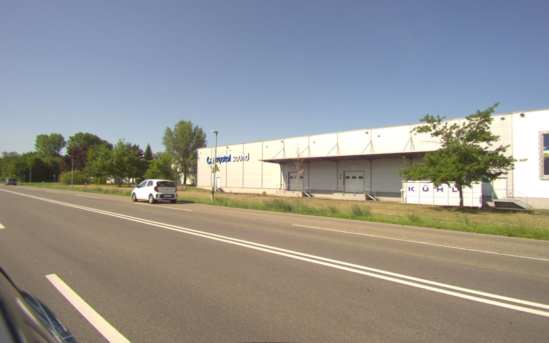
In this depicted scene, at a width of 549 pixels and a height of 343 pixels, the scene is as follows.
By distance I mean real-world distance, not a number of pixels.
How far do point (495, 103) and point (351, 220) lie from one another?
1077 cm

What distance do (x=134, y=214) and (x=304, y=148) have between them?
3611 centimetres

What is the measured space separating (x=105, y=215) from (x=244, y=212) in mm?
5922

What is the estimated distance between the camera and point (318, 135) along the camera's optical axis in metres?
43.9

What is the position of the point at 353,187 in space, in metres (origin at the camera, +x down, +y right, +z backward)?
(2.12, 10.84, -37.12)

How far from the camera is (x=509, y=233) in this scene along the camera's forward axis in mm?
8243

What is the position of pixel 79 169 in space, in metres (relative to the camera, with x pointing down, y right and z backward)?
(-0.27, -48.88, -73.09)

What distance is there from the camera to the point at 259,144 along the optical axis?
170 ft

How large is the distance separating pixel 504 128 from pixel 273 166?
31.2 meters

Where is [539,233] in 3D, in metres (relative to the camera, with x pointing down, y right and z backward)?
(1.70, 7.44, -7.87)

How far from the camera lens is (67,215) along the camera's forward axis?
11269mm

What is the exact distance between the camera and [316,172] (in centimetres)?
4367

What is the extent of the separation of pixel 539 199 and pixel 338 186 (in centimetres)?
2115

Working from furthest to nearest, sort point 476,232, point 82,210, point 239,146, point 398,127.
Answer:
1. point 239,146
2. point 398,127
3. point 82,210
4. point 476,232

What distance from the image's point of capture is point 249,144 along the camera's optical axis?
5365 centimetres

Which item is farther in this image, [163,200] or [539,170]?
[539,170]

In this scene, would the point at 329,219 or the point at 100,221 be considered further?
the point at 329,219

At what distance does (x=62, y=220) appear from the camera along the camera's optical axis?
32.5 feet

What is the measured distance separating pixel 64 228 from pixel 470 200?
102 ft

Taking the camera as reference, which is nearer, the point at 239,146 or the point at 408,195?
the point at 408,195

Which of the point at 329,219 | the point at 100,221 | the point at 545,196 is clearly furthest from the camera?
the point at 545,196

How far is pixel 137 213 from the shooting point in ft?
39.4

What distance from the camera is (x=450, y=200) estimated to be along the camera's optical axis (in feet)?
90.5
